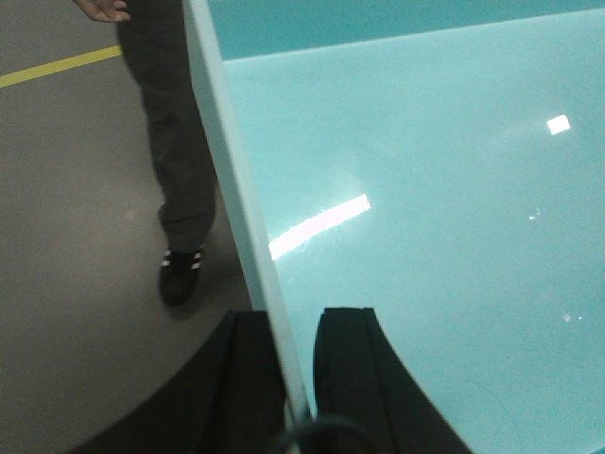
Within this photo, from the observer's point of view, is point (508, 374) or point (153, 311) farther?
point (153, 311)

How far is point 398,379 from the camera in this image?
8.4cm

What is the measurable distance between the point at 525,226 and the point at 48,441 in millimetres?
1268

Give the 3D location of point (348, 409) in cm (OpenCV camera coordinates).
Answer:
(0.9, 3.2, 7.6)

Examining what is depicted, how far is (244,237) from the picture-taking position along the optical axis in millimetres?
136

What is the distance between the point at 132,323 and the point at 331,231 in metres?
1.157

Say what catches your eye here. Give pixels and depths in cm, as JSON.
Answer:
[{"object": "blue bin", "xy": [424, 235], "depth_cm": 21.9}]

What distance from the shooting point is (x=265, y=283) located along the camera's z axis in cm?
11.1

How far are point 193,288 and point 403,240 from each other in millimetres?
1176

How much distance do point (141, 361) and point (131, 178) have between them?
0.546m

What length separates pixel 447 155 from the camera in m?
0.229

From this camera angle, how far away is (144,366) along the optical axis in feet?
3.958

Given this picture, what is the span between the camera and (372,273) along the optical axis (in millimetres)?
211

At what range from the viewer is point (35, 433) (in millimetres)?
1126

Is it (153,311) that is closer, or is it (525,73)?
(525,73)

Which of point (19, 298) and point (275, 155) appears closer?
point (275, 155)

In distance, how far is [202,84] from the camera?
146mm

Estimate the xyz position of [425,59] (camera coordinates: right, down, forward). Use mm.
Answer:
(68, -75, 238)
